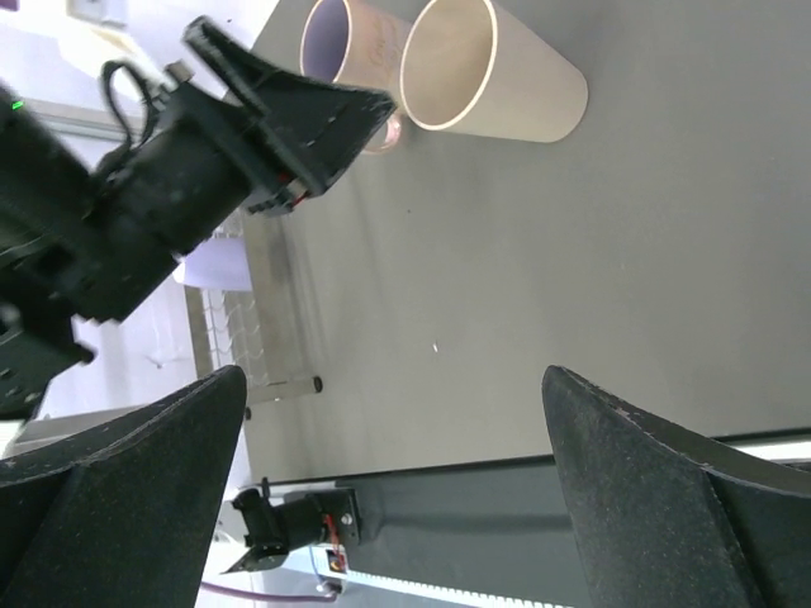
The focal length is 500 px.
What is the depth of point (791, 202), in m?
0.287
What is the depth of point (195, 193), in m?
0.261
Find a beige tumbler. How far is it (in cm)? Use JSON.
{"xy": [504, 89], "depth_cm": 30.5}
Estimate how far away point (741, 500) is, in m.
0.062
